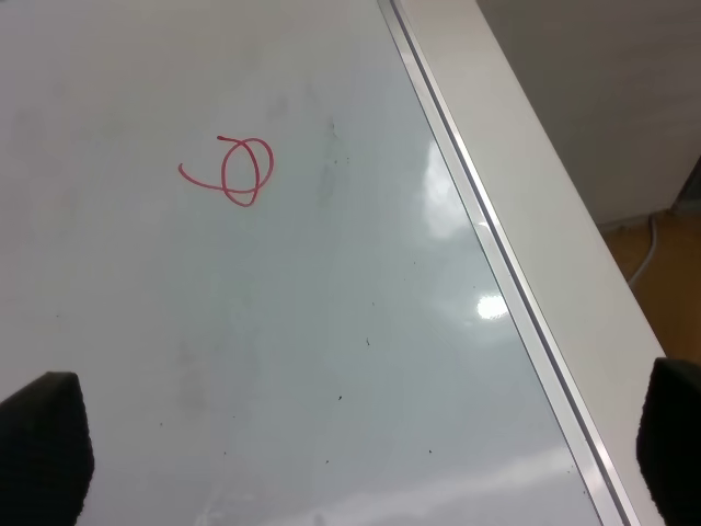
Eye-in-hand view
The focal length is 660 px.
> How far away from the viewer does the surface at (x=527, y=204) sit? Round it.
46 cm
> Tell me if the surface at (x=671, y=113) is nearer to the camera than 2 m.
Yes
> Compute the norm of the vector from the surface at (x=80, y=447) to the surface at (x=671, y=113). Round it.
110 cm
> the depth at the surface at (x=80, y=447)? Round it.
10 cm
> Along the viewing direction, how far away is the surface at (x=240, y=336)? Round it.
40 cm
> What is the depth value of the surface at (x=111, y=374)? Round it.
39 cm
